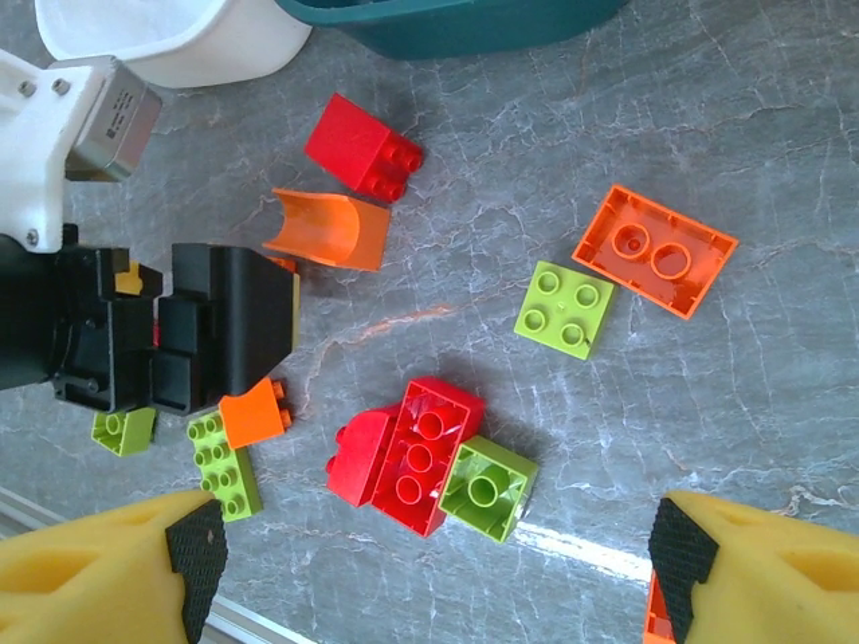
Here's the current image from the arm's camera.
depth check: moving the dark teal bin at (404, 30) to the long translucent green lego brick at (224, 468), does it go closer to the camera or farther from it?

Farther.

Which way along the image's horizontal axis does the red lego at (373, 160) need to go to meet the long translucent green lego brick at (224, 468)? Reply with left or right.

Left.

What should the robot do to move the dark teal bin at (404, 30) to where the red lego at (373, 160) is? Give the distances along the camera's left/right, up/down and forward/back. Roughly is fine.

Left: 15 millimeters, down: 43 millimeters, forward: 28 millimeters.

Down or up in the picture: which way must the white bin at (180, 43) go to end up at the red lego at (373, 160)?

Down.

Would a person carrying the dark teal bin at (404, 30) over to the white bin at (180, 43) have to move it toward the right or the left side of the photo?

Left.

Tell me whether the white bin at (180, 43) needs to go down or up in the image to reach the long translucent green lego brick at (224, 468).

Down.

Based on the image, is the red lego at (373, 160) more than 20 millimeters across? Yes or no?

Yes.

